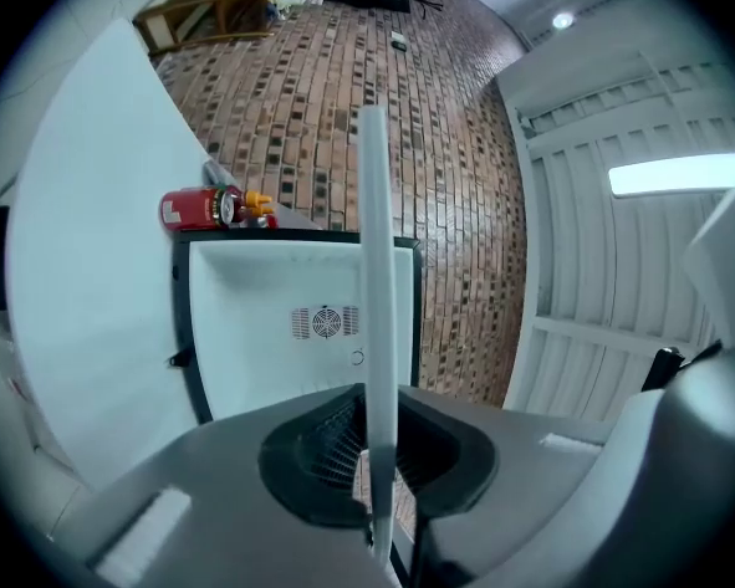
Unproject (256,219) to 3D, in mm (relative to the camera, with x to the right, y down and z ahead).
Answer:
(-260, -175, 388)

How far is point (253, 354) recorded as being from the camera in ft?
1.500

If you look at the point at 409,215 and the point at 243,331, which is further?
the point at 409,215

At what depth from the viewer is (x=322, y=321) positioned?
0.515 meters

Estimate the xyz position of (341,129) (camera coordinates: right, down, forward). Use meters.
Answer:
(-0.110, -0.670, 0.617)

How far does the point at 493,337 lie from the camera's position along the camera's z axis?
3.449ft

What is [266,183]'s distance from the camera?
55.5 centimetres

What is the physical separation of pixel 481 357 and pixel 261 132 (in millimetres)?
1583

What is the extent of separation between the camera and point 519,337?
1193 mm

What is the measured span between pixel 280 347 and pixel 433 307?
663 millimetres

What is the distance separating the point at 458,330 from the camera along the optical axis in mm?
923

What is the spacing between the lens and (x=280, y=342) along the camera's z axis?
0.484 m

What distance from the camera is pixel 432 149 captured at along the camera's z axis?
30.21 inches

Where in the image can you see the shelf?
(378, 323)

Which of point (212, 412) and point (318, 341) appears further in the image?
point (318, 341)

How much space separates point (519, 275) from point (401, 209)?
1026mm

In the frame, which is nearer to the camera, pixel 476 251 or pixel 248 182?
pixel 248 182

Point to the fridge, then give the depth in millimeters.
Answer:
(292,335), 495 millimeters

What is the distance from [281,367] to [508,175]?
169.0 cm
